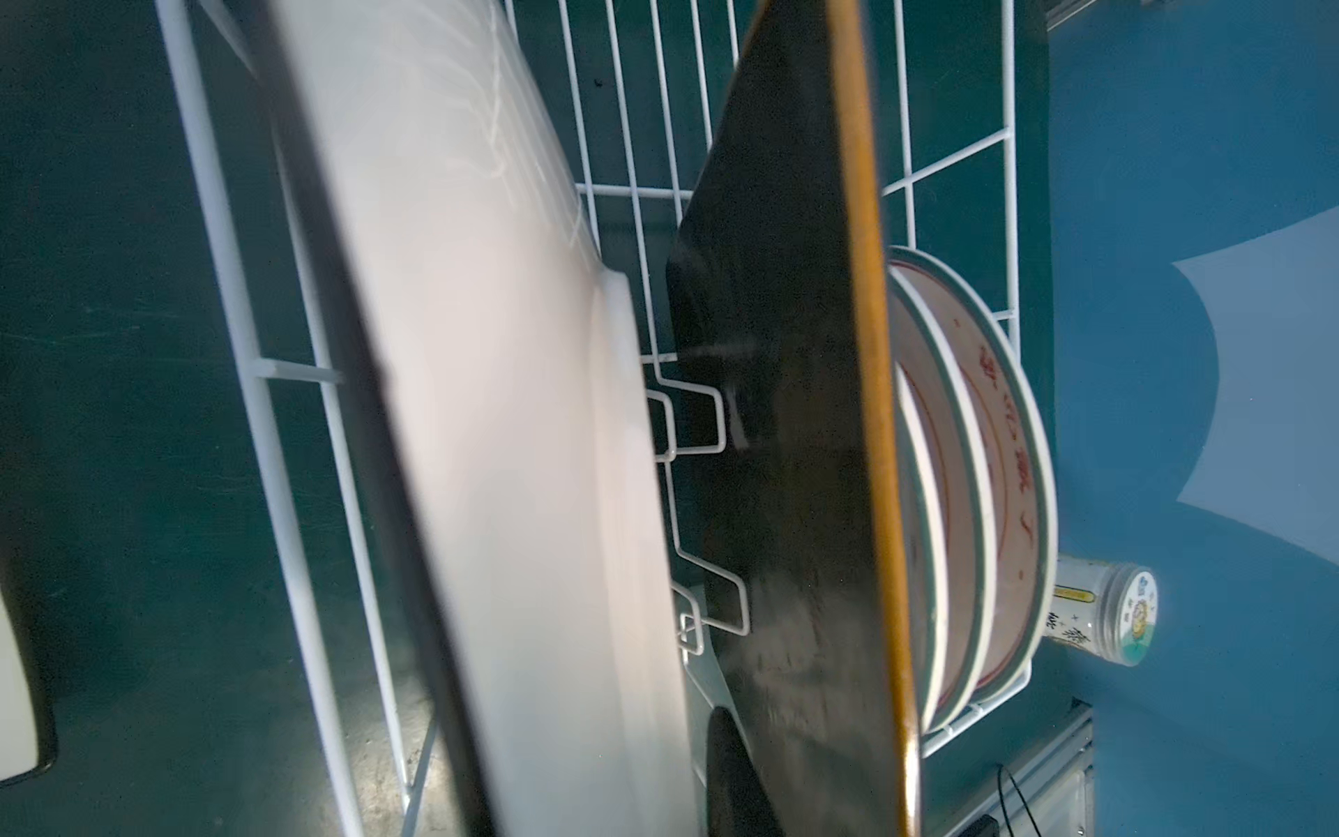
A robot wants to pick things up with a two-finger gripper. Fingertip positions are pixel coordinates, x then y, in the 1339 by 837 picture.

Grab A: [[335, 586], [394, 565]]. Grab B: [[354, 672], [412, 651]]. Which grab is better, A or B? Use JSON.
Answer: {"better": "B", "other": "slips"}

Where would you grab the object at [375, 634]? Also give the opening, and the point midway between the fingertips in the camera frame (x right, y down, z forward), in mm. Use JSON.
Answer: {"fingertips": [[329, 669], [430, 641]], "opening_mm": 41, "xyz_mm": [-129, 81, 218]}

